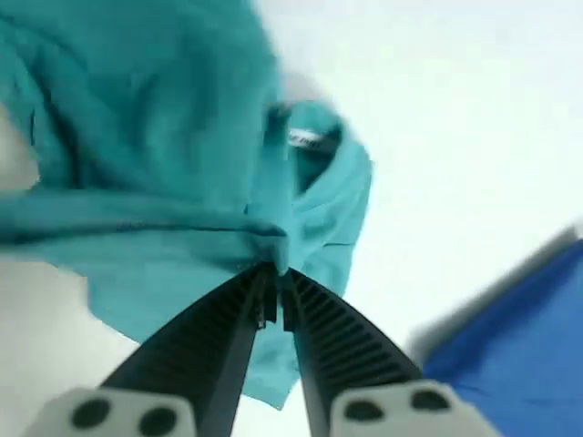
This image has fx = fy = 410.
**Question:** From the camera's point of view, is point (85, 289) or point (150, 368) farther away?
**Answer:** Point (85, 289).

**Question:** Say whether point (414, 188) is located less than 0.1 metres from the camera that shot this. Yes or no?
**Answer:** No.

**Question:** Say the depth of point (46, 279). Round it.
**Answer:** 0.20 metres.

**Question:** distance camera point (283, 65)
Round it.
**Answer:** 0.20 metres.

